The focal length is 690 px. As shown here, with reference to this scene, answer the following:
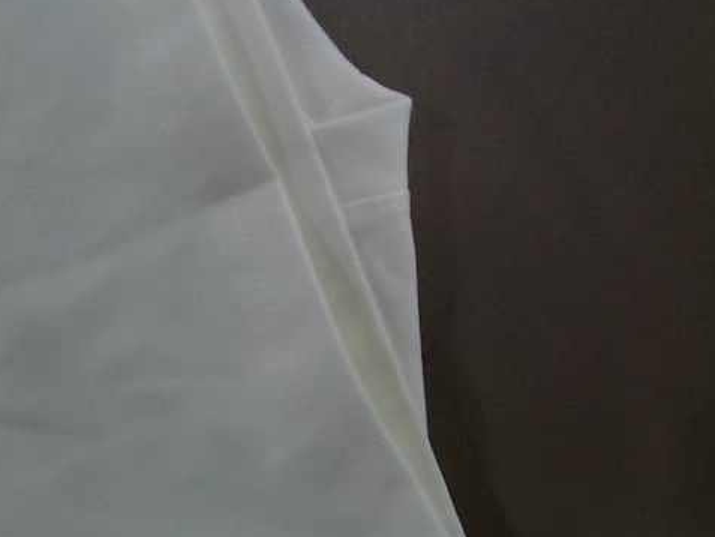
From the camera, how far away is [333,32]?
0.17m

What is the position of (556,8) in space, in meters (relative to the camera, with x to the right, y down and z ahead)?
(0.049, -0.064, 0.173)

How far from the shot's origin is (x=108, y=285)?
16.5 centimetres

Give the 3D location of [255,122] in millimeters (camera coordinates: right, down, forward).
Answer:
(-25, -35, 168)

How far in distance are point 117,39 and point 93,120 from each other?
0.02m

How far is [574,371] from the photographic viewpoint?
6.55 inches

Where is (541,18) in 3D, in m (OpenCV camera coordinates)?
(0.045, -0.062, 0.173)

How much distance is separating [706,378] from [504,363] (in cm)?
4.8

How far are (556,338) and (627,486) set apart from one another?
38mm

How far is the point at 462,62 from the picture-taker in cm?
17.2

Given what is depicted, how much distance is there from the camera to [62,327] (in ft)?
0.54

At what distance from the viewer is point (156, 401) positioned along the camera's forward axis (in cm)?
16.4

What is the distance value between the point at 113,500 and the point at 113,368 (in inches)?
1.22

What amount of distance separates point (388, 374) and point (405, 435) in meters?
0.01

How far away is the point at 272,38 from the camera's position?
169 millimetres

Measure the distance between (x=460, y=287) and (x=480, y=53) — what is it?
0.190 ft

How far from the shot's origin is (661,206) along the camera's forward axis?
170mm

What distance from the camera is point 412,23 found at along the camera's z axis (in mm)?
172
